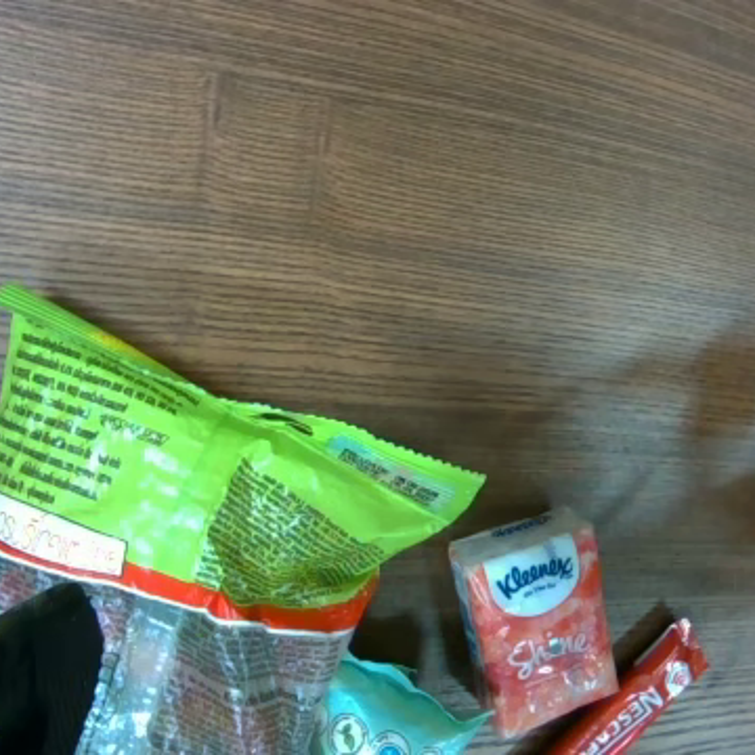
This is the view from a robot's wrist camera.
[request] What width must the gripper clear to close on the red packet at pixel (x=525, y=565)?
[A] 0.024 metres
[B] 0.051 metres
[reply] B
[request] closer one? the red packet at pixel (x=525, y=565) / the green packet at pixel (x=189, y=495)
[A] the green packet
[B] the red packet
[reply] A
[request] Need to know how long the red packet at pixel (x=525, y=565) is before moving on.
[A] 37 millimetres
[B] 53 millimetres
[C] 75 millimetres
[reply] C
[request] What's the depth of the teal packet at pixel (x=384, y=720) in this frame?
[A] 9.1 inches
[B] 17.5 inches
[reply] A
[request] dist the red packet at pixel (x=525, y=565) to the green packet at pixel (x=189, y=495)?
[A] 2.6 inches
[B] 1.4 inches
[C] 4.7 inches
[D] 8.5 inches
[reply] C
